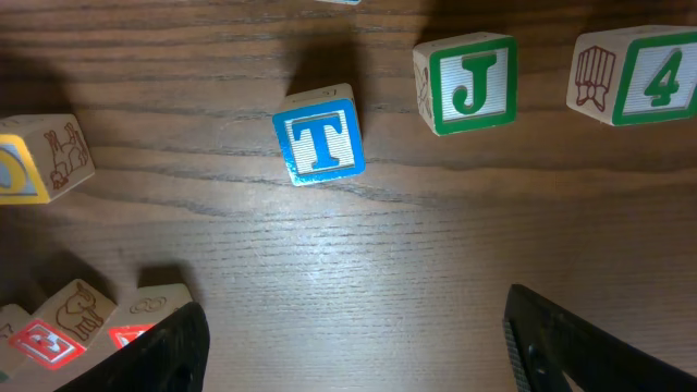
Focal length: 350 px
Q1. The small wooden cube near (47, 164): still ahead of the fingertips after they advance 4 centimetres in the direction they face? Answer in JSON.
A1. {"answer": true}

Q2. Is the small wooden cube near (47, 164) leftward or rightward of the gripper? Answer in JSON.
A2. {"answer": "left"}

